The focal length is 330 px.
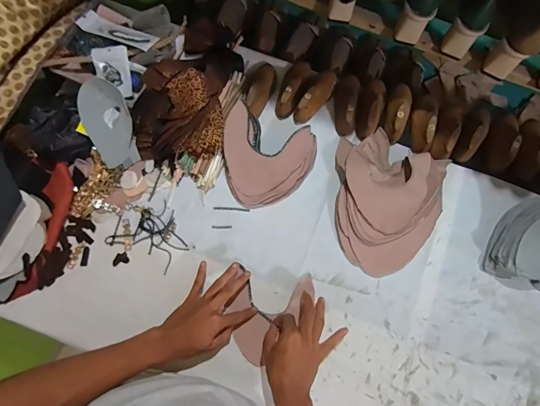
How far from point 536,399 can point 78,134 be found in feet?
3.105

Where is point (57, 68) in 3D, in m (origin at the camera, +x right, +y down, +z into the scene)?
(-0.433, -0.274, 0.681)

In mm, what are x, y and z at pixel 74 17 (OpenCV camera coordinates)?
(-413, -390, 705)

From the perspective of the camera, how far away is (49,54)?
67.3 centimetres

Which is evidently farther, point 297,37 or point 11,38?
point 297,37

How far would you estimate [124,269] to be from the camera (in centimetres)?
63.1

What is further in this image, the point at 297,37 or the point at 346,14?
the point at 297,37

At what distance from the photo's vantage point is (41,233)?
622 millimetres

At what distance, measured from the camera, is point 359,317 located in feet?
2.005

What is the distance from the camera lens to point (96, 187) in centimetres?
65.5

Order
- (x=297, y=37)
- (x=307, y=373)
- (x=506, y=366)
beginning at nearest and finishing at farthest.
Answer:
(x=307, y=373)
(x=506, y=366)
(x=297, y=37)

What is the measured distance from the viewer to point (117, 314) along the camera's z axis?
611 millimetres

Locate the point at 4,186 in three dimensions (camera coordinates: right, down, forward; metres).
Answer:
(-0.469, -0.030, 0.590)

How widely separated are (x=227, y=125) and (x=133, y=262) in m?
0.316

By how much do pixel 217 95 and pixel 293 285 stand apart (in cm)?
40.4

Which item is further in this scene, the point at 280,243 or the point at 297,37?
the point at 297,37

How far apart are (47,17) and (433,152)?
0.818 meters

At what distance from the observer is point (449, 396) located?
57.9cm

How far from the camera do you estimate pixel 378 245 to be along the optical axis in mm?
619

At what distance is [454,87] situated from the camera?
877 mm

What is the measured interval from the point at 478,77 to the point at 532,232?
0.506m

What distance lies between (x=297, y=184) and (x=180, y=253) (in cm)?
26.5

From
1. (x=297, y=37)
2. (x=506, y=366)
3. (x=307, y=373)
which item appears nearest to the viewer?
(x=307, y=373)
